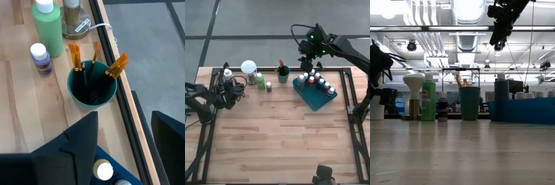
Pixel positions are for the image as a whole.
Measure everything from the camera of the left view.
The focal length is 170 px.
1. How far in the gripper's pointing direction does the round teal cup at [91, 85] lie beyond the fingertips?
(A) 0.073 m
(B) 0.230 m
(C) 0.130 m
B
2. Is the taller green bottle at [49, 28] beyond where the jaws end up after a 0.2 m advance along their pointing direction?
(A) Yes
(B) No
A
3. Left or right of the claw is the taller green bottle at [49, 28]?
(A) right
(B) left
B
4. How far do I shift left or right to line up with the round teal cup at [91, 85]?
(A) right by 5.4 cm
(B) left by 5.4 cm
B
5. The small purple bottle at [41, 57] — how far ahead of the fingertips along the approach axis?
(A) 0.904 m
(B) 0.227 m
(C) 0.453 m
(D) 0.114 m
B
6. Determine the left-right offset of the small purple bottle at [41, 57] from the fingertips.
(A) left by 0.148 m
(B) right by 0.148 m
A
